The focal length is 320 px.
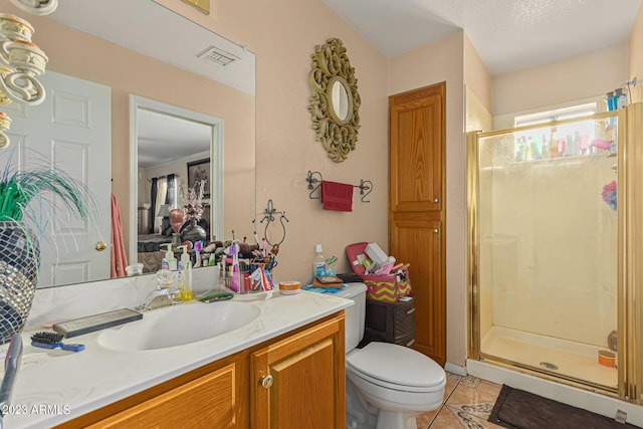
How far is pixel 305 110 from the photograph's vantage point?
1.95m

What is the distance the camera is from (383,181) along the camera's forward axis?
2.70 meters

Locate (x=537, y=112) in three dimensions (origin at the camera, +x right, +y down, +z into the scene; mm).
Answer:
(2009, -955, 2963)

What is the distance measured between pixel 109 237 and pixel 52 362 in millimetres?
500

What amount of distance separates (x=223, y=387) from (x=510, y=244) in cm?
254

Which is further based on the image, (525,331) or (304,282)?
(525,331)

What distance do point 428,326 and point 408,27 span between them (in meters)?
2.27

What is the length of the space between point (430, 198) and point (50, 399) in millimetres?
2414

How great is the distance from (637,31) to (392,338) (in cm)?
268

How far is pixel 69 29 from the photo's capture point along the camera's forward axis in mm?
1040

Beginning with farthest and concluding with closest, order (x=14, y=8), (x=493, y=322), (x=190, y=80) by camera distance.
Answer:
1. (x=493, y=322)
2. (x=190, y=80)
3. (x=14, y=8)

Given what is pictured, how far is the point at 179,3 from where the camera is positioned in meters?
1.35

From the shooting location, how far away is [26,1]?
937mm

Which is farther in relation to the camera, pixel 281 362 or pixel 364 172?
pixel 364 172

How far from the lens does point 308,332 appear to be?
1.09 m

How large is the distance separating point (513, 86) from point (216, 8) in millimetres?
2873

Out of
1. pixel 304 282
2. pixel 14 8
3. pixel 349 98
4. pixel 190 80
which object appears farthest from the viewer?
pixel 349 98

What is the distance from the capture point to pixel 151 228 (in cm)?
125

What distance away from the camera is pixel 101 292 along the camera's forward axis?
1095 mm

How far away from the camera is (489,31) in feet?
7.80

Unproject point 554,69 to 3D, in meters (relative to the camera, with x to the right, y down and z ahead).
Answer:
(2.12, -1.32, 2.90)

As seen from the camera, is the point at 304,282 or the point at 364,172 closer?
the point at 304,282

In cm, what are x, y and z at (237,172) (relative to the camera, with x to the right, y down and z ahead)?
(-41, -21, 155)
